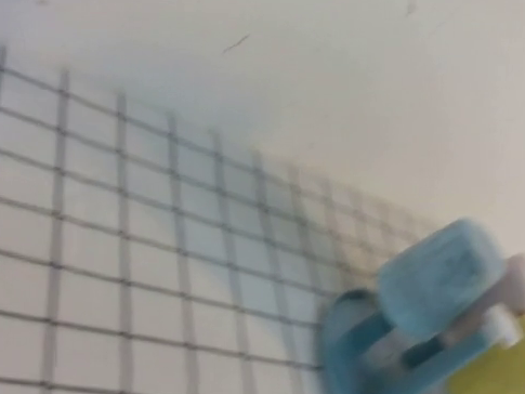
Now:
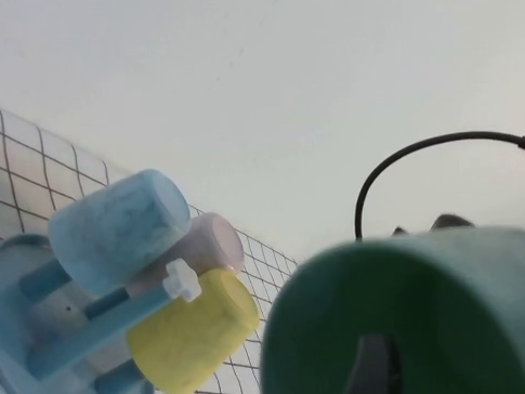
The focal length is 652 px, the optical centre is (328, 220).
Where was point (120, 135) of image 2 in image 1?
[415, 190]
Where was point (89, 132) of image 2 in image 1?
[388, 191]
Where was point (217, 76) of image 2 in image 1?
[501, 120]
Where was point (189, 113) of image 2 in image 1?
[476, 160]
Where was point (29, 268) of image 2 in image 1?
[361, 319]
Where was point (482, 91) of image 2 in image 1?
out of view
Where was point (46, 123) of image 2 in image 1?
[353, 189]
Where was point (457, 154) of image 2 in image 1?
out of view
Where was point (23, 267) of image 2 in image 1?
[356, 318]
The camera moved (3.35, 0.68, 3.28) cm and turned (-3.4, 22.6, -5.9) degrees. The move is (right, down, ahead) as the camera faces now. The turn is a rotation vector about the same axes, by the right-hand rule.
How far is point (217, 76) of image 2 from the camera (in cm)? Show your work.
Same point in image 1: (501, 120)
Lens distortion: small
With the camera's turn undone = (501, 120) rotated by (3.4, -22.6, 5.9) degrees = (251, 88)
Disparity in x = 251 - 217 = 34 px
Pixels from centre = 251 - 328 = -77 px
Depth = (focal length * move right - pixels from centre * move ahead) / disparity = (652 * 3.35 - (-77) * 3.28) / 34 = (2184.2 - (-252.56)) / 34 = 2436.76 / 34 = 71.7 cm
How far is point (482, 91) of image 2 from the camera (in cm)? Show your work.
Same point in image 1: out of view, so can't triangulate
Depth ~ 96.3 cm
